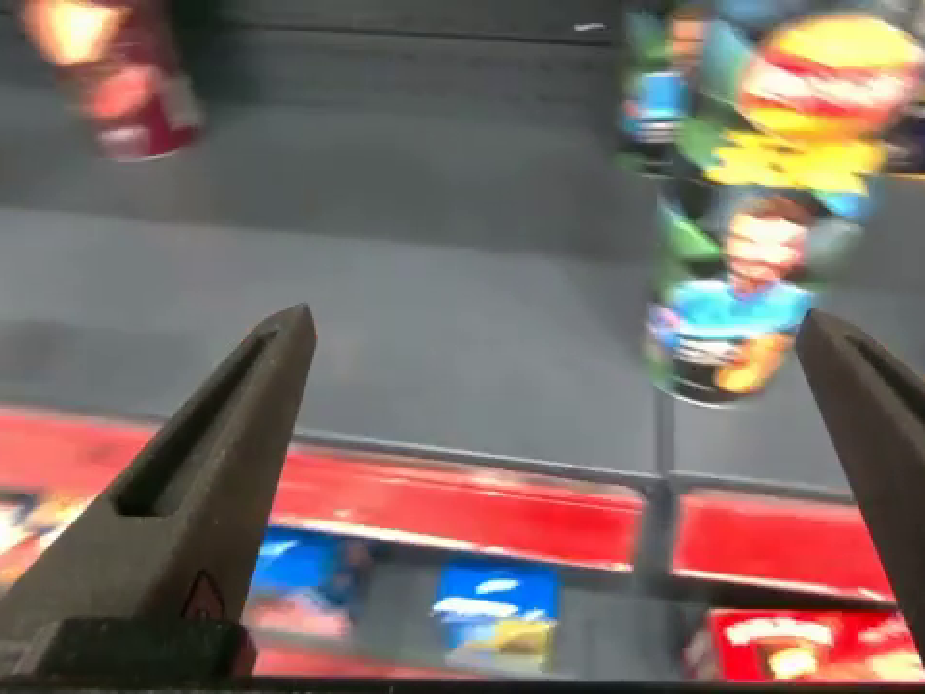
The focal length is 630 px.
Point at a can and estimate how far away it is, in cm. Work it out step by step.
Position in the image: (105, 37)
Edges: (73, 86), (174, 50)
Span in the image = √((174 − 73)² + (86 − 50)²) = 107 px
True span ≈ 6.6 cm
Distance from the camera = focal length × true span / span in the image = 630 × 6.6 / 107 = 38.9 cm
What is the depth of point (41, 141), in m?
0.45
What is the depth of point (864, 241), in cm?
37.5
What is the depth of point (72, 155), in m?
0.43
